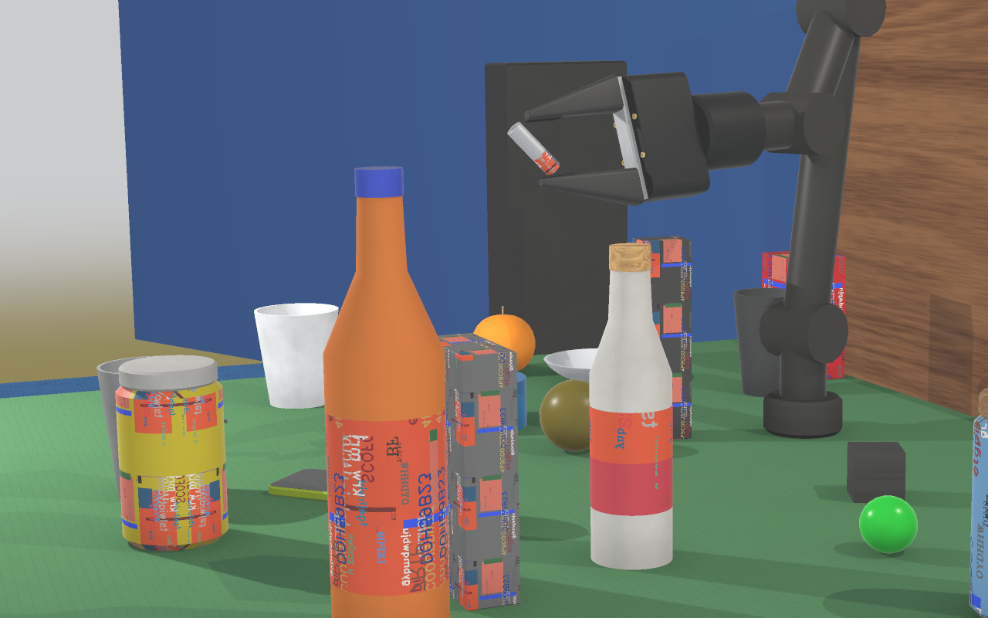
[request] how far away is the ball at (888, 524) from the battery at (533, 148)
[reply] Around 42.1 cm
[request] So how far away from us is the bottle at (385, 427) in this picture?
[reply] Around 105.1 cm
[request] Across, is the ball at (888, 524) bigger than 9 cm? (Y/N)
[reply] N
